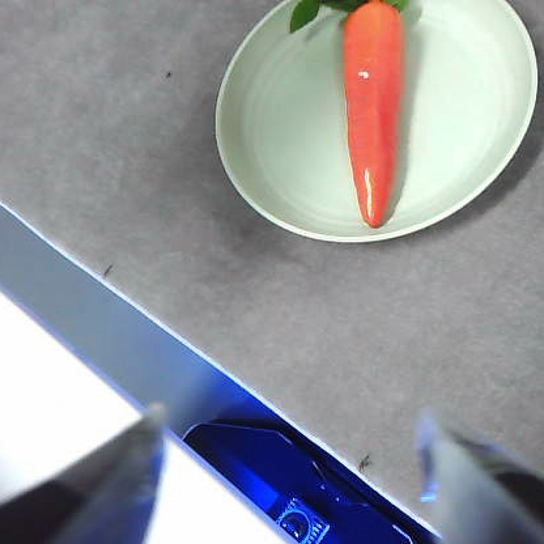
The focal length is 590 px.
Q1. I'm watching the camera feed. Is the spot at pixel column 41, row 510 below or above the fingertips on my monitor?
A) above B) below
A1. B

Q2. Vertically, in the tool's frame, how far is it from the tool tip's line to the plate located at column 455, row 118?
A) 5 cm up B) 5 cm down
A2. A

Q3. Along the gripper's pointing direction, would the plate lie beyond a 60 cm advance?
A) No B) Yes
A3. A

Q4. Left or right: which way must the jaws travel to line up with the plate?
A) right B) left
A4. A

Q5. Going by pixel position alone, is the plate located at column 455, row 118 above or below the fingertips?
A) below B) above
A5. B

